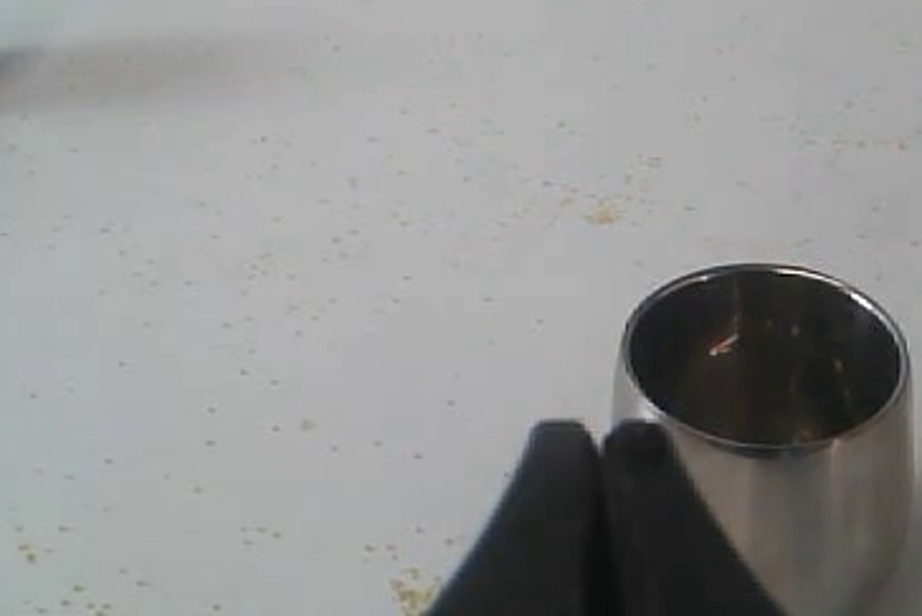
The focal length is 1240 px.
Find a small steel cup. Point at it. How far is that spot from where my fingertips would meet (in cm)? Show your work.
Where the fingertips would meet: at (599, 513), depth: about 12.0 cm
Small steel cup: at (773, 373), depth: about 32.9 cm
Forward = object depth - fingertip depth = 32.9 - 12.0 = 20.9 cm
Right of the fingertips: about 4.9 cm
Down from the fingertips: about 1.9 cm
Distance = sqrt(forward^2 + right^2 + down^2) = sqrt(20.9^2 + 4.9^2 + 1.9^2) = 21.6 cm
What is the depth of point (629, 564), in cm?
9.0
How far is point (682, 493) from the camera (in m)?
0.10
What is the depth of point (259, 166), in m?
0.52
